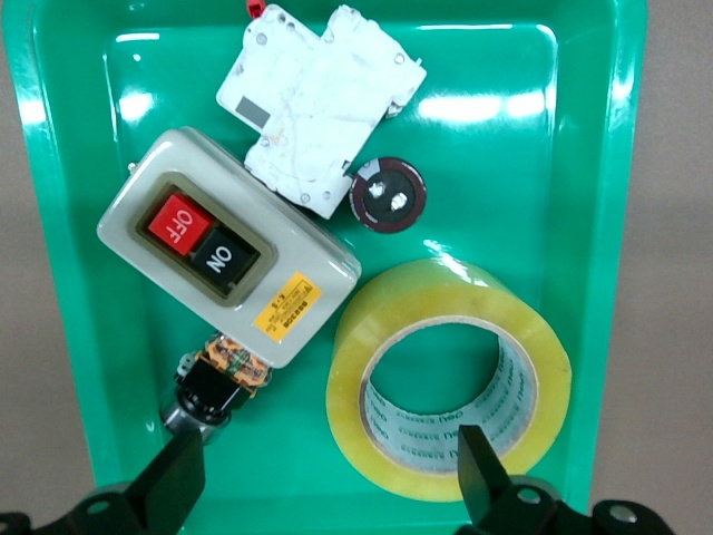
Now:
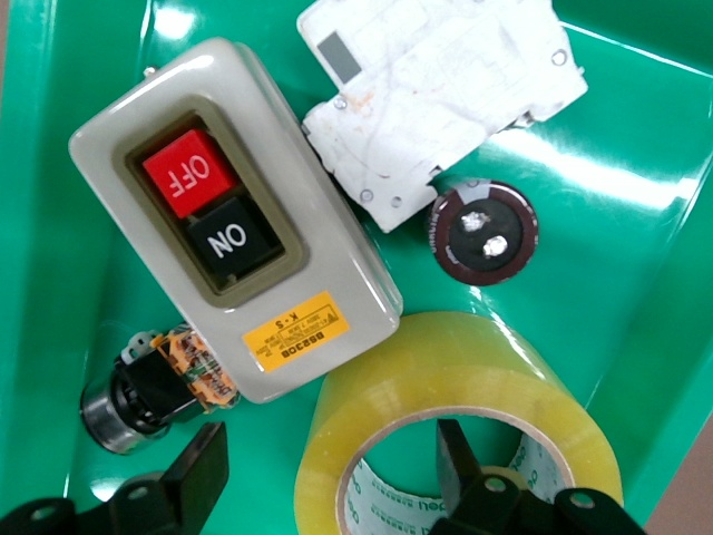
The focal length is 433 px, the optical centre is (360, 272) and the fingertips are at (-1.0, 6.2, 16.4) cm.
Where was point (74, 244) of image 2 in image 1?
[119, 306]
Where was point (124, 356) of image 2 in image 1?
[179, 371]
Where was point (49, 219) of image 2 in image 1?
[98, 292]
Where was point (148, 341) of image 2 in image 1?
[193, 358]
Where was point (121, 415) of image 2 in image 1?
[193, 415]
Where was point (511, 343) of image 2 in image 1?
[454, 268]
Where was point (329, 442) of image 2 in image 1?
[339, 379]
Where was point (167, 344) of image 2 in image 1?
[207, 353]
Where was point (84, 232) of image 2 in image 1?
[122, 294]
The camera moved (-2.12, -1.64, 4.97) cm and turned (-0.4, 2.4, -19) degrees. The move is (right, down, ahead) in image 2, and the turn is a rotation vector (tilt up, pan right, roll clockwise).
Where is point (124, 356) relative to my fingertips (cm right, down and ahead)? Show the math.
Same point in image 1: (179, 371)
Lens distortion: small
With the camera's turn undone = (179, 371) rotated by (0.4, -2.4, 19) degrees = (135, 301)
Parallax in y = 301 − 356 = -55 px
Pixels from centre = 301 − 272 = 29 px
Depth = (focal length × move down − pixels from centre × move ahead) ÷ parallax = (433 × (-1.64) − 29 × 4.97) ÷ (-55) = (-710.12 − 144.13) ÷ (-55) = -854.25 ÷ (-55) = 15.5 cm
Right of the camera = (x − centre x) × depth ÷ focal length = (124 − 360) × 15.5 ÷ 433 = -8.4 cm
Down from the camera = (y − centre y) × depth ÷ focal length = (356 − 272) × 15.5 ÷ 433 = 3.0 cm
Offset = (right, down, depth) − fingertips = (-8.4, 3.0, 15.5) − (-1.0, 6.2, 16.4) = (-7.4, -3.2, -0.9) cm
Between the fingers? no
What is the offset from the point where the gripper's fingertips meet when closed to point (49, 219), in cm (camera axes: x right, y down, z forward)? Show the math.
Same point in image 1: (98, 292)
Lens distortion: small
With the camera's turn undone = (98, 292) rotated by (0.4, -2.4, 19) degrees = (81, 198)
Parallax in x = 81 − 49 = 32 px
Pixels from centre = 81 − 360 = -279 px
Depth = (focal length × move right − pixels from centre × move ahead) ÷ parallax = (433 × (-2.12) − (-279) × 4.97) ÷ 32 = (-917.96 − (-1386.63)) ÷ 32 = 468.67 ÷ 32 = 14.6 cm
Right of the camera = (x − centre x) × depth ÷ focal length = (49 − 360) × 14.6 ÷ 433 = -10.5 cm
Down from the camera = (y − centre y) × depth ÷ focal length = (219 − 272) × 14.6 ÷ 433 = -1.8 cm
Offset = (right, down, depth) − fingertips = (-10.5, -1.8, 14.6) − (-1.0, 6.2, 16.4) = (-9.5, -8.0, -1.8) cm
Between the fingers? no
